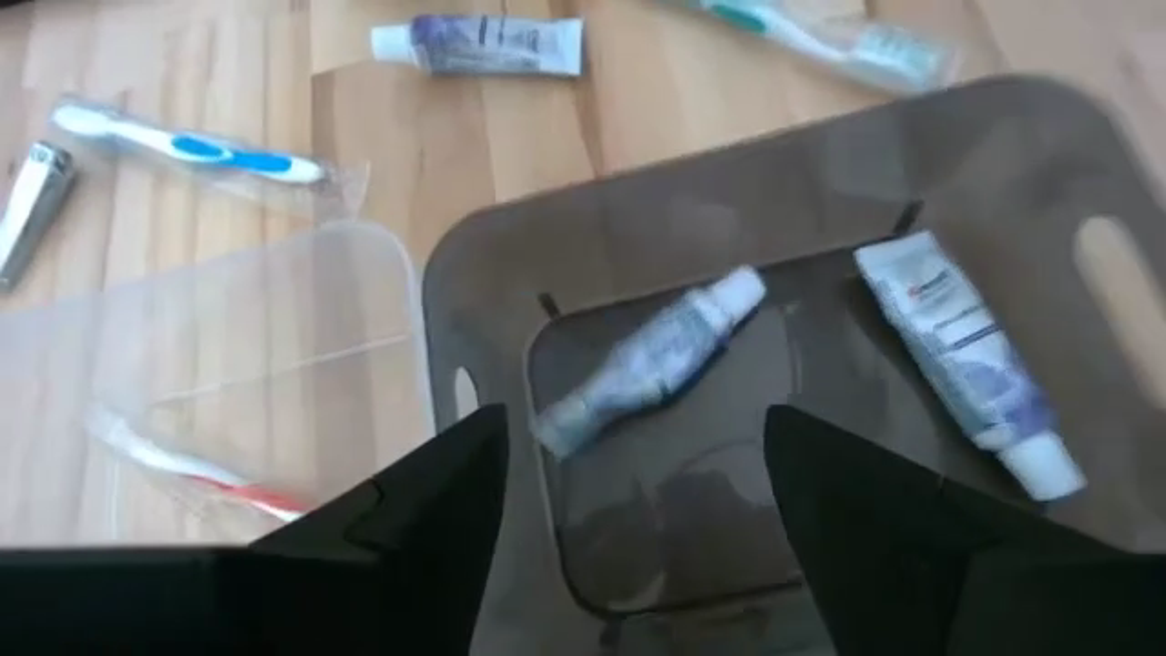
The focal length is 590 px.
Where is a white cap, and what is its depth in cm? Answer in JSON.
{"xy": [1039, 461], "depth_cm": 17.9}
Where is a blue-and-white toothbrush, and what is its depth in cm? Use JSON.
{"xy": [92, 121], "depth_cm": 30.8}
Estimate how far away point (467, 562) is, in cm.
8.2
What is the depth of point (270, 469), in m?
0.253
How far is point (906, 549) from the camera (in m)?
0.066
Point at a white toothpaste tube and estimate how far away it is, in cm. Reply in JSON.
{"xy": [940, 317], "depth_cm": 20.1}
